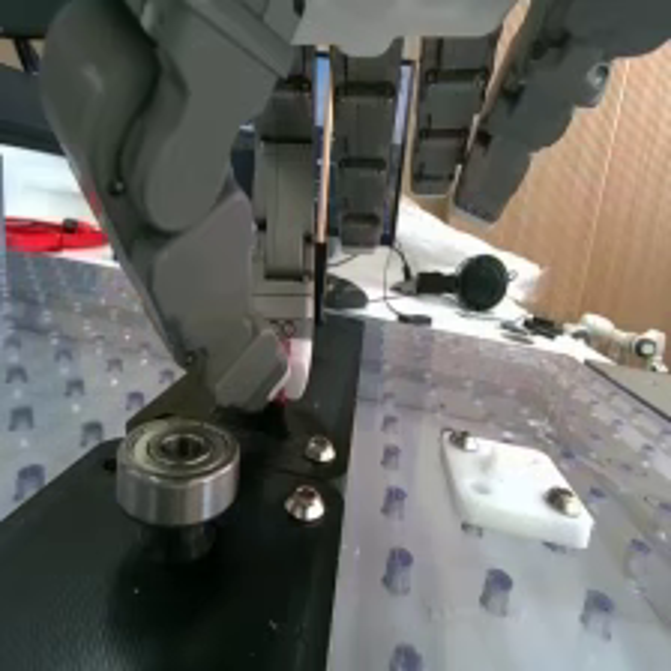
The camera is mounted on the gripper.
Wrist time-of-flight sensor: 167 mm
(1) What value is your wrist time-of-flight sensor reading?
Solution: 167 mm
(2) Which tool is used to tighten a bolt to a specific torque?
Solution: A torque wrench
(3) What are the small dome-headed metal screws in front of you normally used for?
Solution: Fastening parts together
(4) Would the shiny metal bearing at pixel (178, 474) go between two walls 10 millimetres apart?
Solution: No.
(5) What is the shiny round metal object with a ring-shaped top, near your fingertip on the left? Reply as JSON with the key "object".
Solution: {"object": "bearing"}
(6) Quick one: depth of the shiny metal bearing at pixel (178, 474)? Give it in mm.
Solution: ~75 millimetres.
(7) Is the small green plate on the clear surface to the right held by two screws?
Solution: The plate is white, not green.
